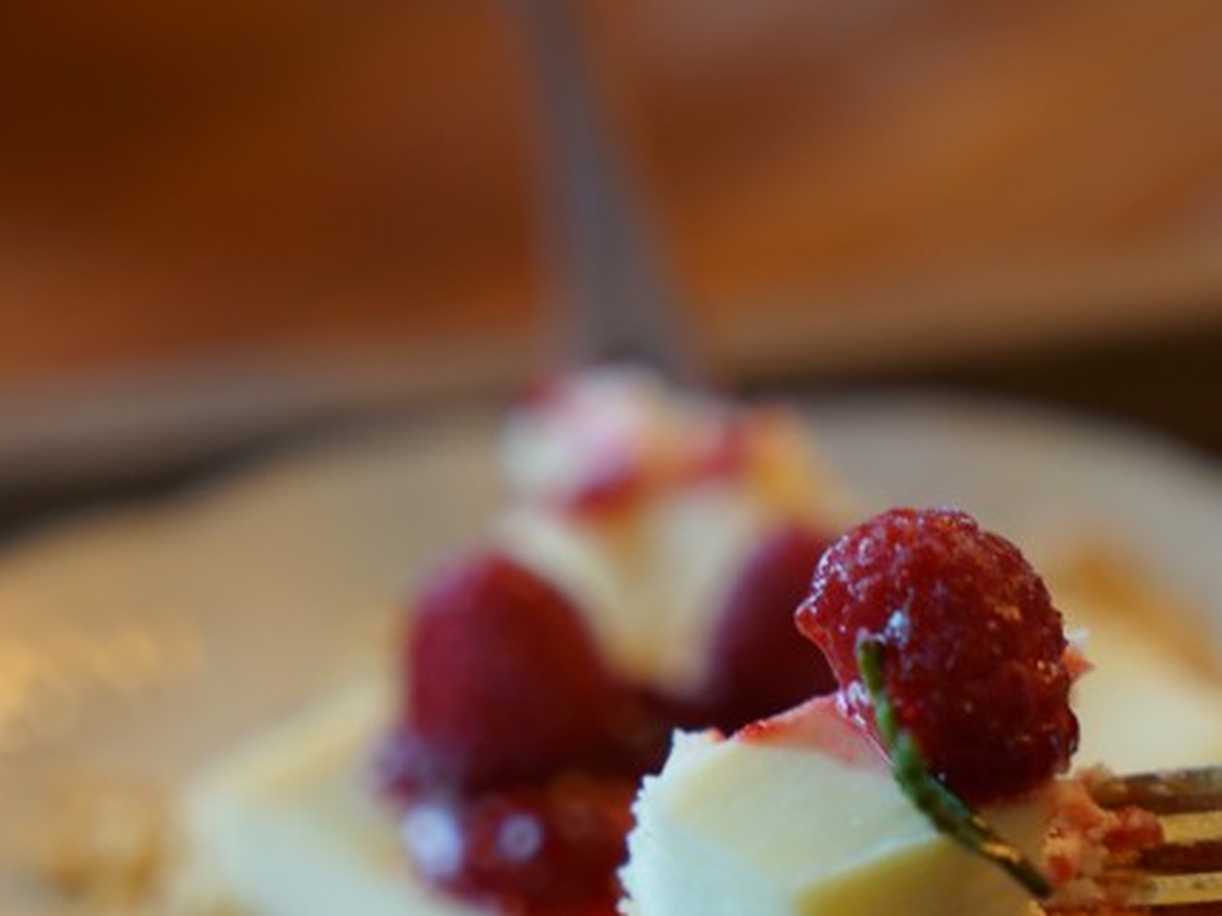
What is the distance between the camera and the raspberry located at [951, 648]? A rough figure will do. Spell it out.
Twenty-seven centimetres.
